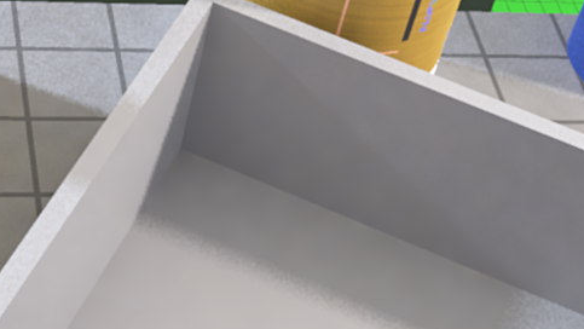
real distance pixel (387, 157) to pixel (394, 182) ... 1.1 cm
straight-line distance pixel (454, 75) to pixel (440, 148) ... 11.5 cm
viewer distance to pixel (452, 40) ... 71.2 cm
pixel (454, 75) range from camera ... 69.7 cm
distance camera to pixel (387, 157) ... 59.8 cm
